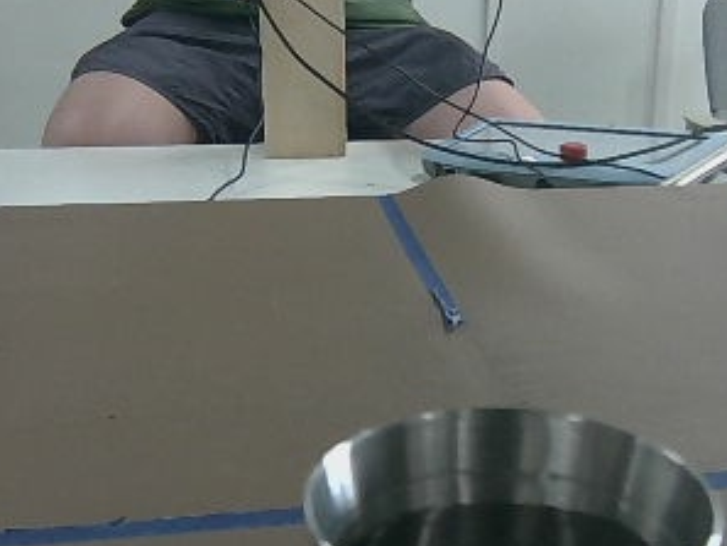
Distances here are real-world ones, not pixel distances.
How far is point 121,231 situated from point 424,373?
10.77 inches

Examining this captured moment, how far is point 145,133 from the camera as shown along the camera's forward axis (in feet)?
4.762

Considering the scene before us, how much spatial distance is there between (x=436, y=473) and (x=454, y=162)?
1.072 m

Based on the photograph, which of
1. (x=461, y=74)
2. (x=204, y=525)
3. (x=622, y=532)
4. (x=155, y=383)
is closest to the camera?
(x=622, y=532)

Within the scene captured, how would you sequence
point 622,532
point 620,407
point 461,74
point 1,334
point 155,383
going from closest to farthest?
point 622,532
point 620,407
point 155,383
point 1,334
point 461,74

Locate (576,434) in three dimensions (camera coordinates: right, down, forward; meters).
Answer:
(0.027, 0.021, 0.143)

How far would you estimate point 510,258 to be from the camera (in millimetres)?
608

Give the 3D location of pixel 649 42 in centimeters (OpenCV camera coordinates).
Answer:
(69.0, -55.5, 271.9)

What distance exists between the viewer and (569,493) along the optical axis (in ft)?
0.469

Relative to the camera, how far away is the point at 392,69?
159.9 cm

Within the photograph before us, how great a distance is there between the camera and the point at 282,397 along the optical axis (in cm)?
44.0

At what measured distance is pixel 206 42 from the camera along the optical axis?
159.5 centimetres

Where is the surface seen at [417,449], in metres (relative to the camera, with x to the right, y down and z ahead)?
(0.007, 0.023, 0.146)

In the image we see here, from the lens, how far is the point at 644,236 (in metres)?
0.646

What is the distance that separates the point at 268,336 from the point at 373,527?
1.197 feet

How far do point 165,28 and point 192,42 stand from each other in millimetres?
57

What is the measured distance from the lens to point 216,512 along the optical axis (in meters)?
0.358

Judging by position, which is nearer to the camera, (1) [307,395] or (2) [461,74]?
(1) [307,395]

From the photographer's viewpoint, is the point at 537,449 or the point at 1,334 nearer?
the point at 537,449

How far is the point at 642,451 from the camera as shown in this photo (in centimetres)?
13.8

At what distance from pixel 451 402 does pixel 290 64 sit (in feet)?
3.022

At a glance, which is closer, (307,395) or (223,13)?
(307,395)

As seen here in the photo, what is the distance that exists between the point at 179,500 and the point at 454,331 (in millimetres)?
177
